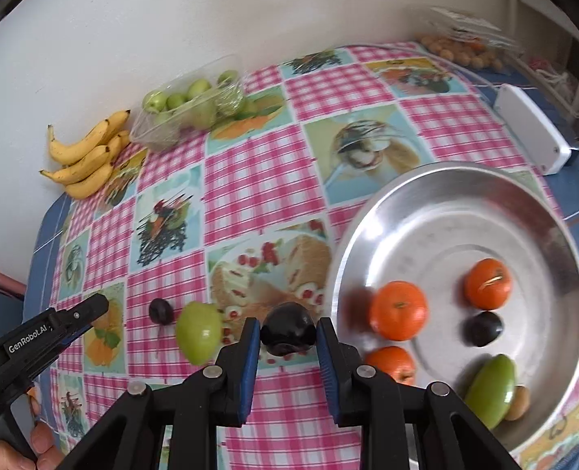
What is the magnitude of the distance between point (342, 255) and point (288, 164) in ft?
0.415

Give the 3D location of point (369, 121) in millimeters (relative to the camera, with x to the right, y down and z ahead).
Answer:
(86, -125, 242)

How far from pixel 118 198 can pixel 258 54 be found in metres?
0.327

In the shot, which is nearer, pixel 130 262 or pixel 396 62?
pixel 130 262

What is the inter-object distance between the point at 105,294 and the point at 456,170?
1.319ft

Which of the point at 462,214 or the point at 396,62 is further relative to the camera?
the point at 396,62

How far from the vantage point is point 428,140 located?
0.702ft

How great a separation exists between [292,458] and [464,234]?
0.224m

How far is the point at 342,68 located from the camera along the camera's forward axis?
0.306 metres

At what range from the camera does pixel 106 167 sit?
0.355 metres

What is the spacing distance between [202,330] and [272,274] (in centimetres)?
7.3

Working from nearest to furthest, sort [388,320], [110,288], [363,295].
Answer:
[388,320]
[363,295]
[110,288]

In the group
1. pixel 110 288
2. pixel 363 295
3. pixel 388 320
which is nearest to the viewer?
pixel 388 320

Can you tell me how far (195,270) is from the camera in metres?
0.225

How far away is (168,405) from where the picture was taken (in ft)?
0.195

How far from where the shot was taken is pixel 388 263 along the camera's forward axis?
17.7cm

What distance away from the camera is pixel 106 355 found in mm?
218

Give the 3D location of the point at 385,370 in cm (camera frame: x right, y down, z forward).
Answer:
(5.7, 7.8, 12.3)

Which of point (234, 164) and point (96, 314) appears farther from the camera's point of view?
point (234, 164)

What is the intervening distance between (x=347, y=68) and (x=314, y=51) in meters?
0.088

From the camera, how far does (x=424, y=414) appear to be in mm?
55

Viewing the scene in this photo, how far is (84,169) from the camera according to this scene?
0.334 m

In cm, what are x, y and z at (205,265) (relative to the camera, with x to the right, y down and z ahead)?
(-7.9, 2.8, 22.5)
